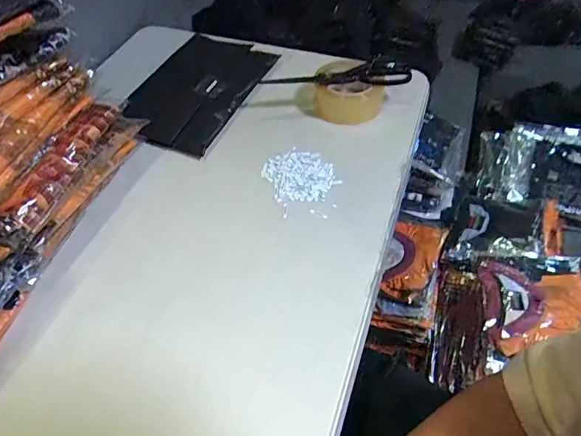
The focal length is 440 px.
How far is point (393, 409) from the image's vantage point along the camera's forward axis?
664 mm

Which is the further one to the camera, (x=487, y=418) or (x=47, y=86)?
(x=47, y=86)

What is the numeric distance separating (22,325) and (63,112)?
0.254 metres

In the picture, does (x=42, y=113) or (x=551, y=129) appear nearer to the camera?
(x=42, y=113)

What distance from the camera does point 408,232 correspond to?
0.960 metres

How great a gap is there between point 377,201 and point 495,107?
1.027 m

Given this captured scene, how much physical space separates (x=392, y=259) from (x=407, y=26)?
66.4 centimetres

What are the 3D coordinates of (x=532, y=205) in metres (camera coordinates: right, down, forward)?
(0.514, -0.028, 0.926)

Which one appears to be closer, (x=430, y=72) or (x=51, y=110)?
(x=51, y=110)

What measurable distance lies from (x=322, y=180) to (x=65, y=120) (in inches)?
13.23

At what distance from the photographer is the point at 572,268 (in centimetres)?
80.0

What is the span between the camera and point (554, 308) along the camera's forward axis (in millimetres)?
744

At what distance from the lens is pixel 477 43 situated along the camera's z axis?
129.9 centimetres

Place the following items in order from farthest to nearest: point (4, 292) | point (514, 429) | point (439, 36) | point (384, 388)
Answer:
1. point (439, 36)
2. point (384, 388)
3. point (4, 292)
4. point (514, 429)

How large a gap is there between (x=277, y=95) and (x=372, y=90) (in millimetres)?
154

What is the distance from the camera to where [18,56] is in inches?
18.03

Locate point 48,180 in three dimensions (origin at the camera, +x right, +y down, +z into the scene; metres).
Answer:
(-0.277, -0.044, 0.503)

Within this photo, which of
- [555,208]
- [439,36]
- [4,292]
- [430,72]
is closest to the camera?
[4,292]

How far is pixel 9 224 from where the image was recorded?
47.0cm

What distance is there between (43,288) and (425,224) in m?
0.770

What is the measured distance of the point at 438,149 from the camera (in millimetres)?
979

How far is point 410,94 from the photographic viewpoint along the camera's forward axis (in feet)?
2.362

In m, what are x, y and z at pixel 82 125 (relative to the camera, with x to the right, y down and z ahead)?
(-0.259, -0.115, 0.547)
